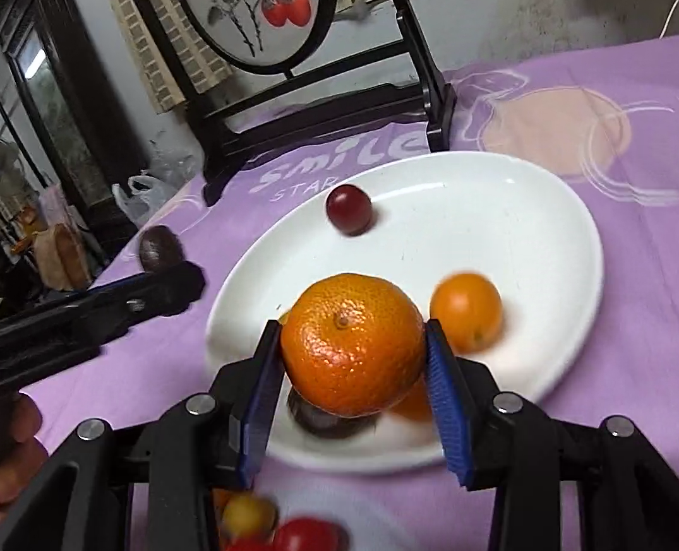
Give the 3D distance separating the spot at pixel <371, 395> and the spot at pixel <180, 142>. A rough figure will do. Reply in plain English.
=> The distance from the spot at pixel <371, 395> to the spot at pixel <180, 142> is 62 inches.
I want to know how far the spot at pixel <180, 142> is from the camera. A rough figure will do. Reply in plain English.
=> Looking through the camera, the spot at pixel <180, 142> is about 56 inches away.
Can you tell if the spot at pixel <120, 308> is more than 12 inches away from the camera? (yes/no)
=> No.
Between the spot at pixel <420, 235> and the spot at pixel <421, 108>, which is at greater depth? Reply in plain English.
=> Comparing how far the spot at pixel <420, 235> and the spot at pixel <421, 108> are from the camera, the farther is the spot at pixel <421, 108>.
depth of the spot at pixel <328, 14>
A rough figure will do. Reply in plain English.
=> Seen from the camera, the spot at pixel <328, 14> lies at a depth of 13 inches.
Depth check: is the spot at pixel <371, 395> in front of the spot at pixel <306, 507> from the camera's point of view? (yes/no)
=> Yes.
